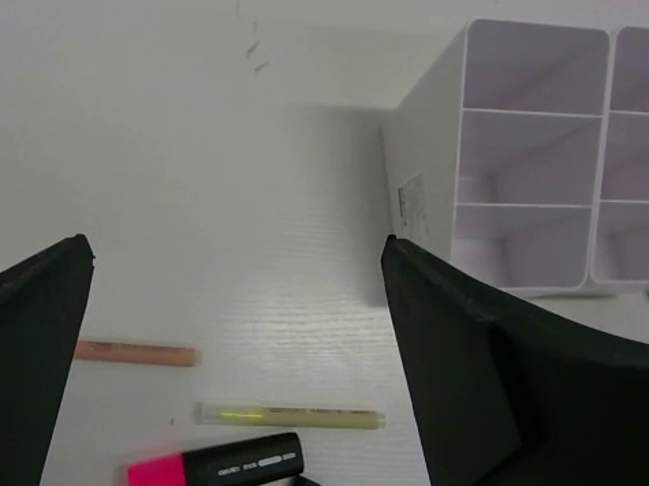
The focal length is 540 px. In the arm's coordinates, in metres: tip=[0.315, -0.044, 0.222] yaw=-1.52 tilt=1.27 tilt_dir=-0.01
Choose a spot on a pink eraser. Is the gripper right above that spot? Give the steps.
Pink eraser: pixel (159, 483)
Spot straight below the gripper: (189, 338)
Gap right in the image ≈ -0.015 m
Gap up in the image ≈ -0.082 m
Image right, in the arm's axes = (cos(yaw), sin(yaw)) = (cos(-1.52), sin(-1.52)) = (0.051, -0.999)
Image up, in the arm's axes = (-sin(yaw), cos(yaw)) = (0.999, 0.051)
Move = gap right × image right + gap up × image up = -0.015 × (0.051, -0.999) + (-0.082) × (0.999, 0.051) = (-0.083, 0.011) m
Target = tip + move = (0.315, -0.044) + (-0.083, 0.011) = (0.232, -0.033) m
Distance to move = √((-0.083)² + 0.011²) = 0.084 m
Lined up (within 0.02 m)? 0.084 ≥ 0.02, so no
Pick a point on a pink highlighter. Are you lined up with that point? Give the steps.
Pink highlighter: pixel (189, 477)
Spot straight below the gripper: (189, 338)
Gap right in the image ≈ 0.002 m
Gap up in the image ≈ -0.079 m
Image right, in the arm's axes = (cos(yaw), sin(yaw)) = (cos(-1.52), sin(-1.52)) = (0.051, -0.999)
Image up, in the arm's axes = (-sin(yaw), cos(yaw)) = (0.999, 0.051)
Move = gap right × image right + gap up × image up = 0.002 × (0.051, -0.999) + (-0.079) × (0.999, 0.051) = (-0.079, -0.006) m
Target = tip + move = (0.315, -0.044) + (-0.079, -0.006) = (0.236, -0.050) m
Distance to move = √((-0.079)² + (-0.006)²) = 0.079 m
Lined up (within 0.02 m)? 0.079 ≥ 0.02, so no
